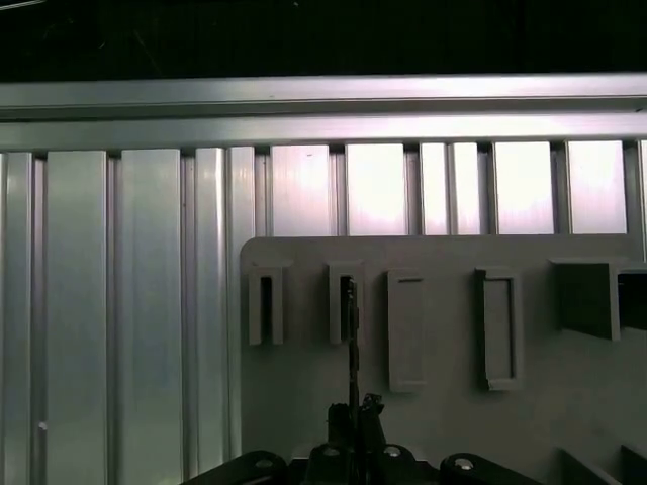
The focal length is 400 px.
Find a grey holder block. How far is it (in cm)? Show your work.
Location: (499, 283)
Edge pixels: (498, 267), (502, 391)
Size in the image = sqrt((502 - 498)**2 + (391 - 267)**2) = 124 px
True size ~ 5.9 cm
Distance = focal length * true size / size in the image = 400 * 5.9 / 124 = 19.0 cm
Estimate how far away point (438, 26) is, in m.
1.019
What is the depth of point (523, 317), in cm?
20.4
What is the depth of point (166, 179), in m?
0.210
